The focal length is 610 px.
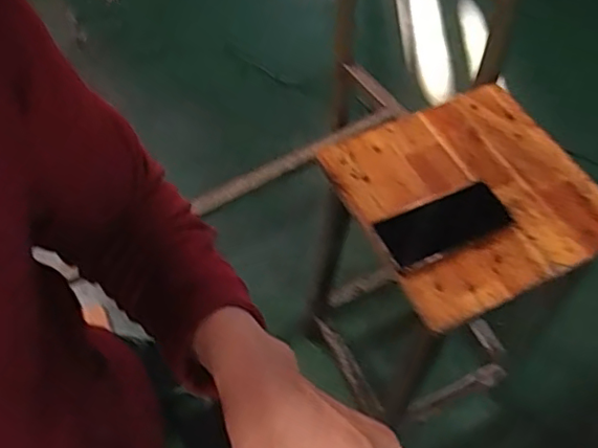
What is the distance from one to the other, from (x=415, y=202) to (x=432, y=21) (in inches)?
56.05

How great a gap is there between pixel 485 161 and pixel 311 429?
0.62m

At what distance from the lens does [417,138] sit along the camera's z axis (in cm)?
83.2

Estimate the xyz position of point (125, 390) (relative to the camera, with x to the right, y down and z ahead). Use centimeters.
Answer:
(-13.2, 12.7, 46.5)

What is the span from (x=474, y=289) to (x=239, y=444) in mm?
491

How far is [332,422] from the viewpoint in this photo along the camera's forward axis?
0.26m

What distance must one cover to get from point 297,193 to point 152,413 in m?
0.97

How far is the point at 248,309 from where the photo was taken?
34.8 centimetres

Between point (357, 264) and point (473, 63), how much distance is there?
35.63 inches

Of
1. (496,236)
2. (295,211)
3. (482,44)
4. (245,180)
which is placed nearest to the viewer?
(496,236)

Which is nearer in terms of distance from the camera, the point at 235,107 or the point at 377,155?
the point at 377,155

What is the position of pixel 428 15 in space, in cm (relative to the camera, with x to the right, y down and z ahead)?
(42.7, -68.8, 201.4)

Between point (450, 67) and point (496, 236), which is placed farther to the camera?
point (450, 67)

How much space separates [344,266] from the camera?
1.47 m

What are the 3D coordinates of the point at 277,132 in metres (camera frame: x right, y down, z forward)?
(-0.066, -0.273, 1.821)

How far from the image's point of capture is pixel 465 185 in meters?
0.79

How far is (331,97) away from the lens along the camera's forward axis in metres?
1.74

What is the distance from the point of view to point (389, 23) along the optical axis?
1.93m

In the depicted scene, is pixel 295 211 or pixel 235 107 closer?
pixel 295 211

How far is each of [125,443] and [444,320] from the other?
392 millimetres

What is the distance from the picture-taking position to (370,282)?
1253 mm

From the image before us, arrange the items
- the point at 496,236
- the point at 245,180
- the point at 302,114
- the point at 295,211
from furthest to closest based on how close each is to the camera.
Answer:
the point at 302,114 → the point at 295,211 → the point at 245,180 → the point at 496,236

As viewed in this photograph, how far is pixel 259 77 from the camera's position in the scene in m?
1.87
